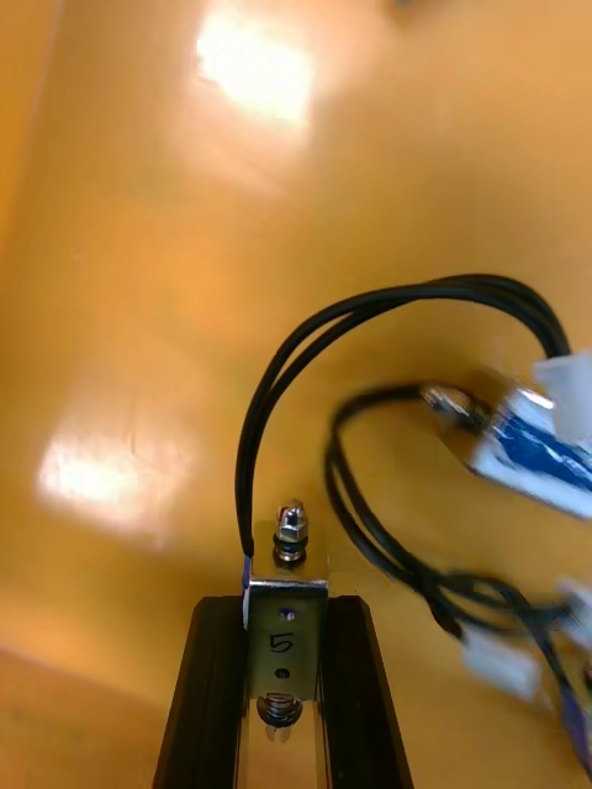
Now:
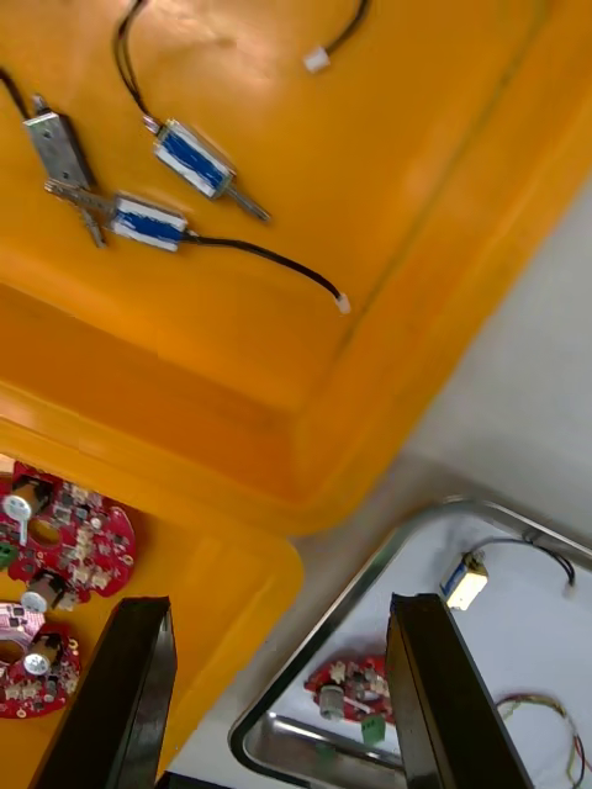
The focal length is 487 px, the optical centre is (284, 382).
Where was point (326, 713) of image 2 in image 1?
out of view
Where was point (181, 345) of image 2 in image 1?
out of view
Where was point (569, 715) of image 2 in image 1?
out of view
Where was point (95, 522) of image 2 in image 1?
out of view
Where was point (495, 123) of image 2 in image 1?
out of view
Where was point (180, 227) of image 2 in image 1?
out of view
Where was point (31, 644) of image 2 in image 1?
out of view
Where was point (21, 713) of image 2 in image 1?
out of view
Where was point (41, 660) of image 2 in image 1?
out of view
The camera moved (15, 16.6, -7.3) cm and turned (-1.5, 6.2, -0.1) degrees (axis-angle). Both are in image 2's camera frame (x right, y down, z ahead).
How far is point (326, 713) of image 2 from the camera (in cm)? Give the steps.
In image 1: out of view, so can't triangulate
Depth by eye: about 31.4 cm
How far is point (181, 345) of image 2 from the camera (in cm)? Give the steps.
In image 1: out of view, so can't triangulate
Depth by eye: about 23.4 cm
